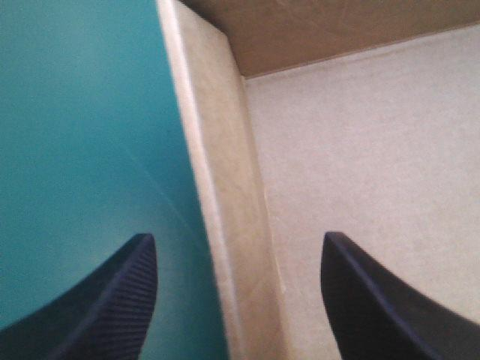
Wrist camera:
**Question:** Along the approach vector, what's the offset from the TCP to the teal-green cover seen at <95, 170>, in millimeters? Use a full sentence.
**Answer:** Projected onto the approach axis, the distance from the fingertips to the teal-green cover seen at <95, 170> comes to 91mm.

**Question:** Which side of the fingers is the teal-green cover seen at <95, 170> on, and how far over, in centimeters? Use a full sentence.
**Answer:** Seen from the wrist camera, the teal-green cover seen at <95, 170> is offset from the fingertips by 7.9cm left.

